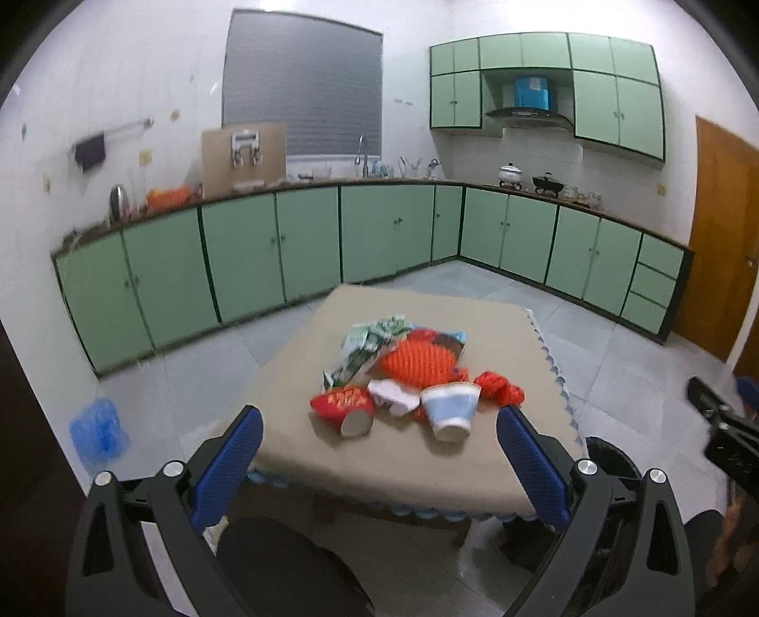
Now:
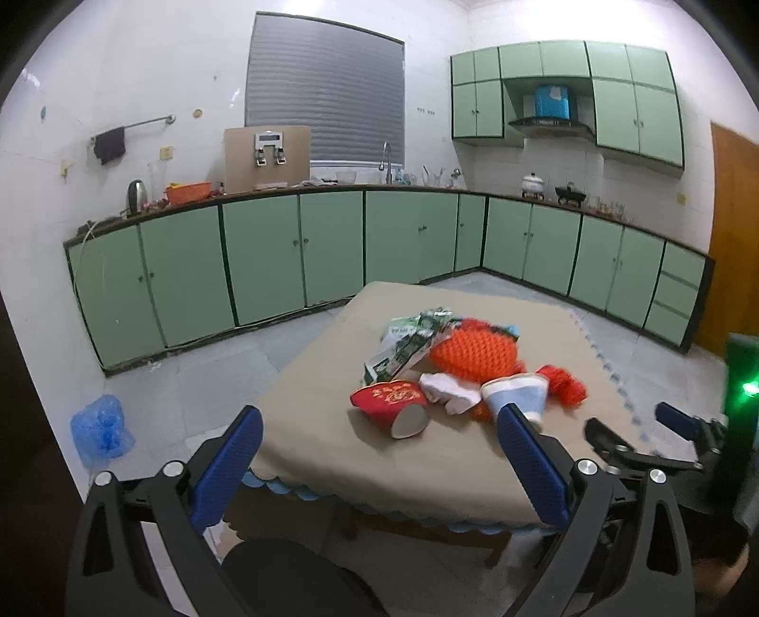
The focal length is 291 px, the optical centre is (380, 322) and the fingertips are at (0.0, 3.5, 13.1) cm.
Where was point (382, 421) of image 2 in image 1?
[334, 423]
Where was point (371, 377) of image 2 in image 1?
[329, 383]
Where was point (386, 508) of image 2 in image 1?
[341, 493]
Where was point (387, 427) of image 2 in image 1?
[338, 428]
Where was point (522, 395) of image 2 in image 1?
[455, 402]
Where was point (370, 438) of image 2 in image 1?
[326, 436]
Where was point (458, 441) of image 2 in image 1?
[399, 439]
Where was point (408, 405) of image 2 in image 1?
[354, 410]
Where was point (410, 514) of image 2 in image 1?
[360, 498]
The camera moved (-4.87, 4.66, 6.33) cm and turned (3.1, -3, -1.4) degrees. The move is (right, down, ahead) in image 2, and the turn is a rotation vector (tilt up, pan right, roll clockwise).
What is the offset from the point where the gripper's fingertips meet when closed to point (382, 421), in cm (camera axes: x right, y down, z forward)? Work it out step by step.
Same point in image 1: (334, 423)
Lens distortion: too large to triangulate
Depth by eye ~ 30.3 cm
Right of the camera ~ 0.2 cm
Down from the camera ~ 10.7 cm
From the fingertips = (right, down, depth) - fingertips = (0.2, 10.7, 30.3) - (0.0, 3.5, 13.1) = (0.2, 7.2, 17.2) cm
If I closed now, would that point be between the fingertips? no
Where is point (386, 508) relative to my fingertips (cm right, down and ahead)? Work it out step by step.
Same point in image 1: (341, 493)
Lens distortion: too large to triangulate
Depth by eye ~ 27.6 cm
Right of the camera ~ 0.7 cm
Down from the camera ~ 20.7 cm
From the fingertips = (right, down, depth) - fingertips = (0.7, 20.7, 27.6) - (0.0, 3.5, 13.1) = (0.7, 17.2, 14.5) cm
If I closed now, would that point be between the fingertips? no
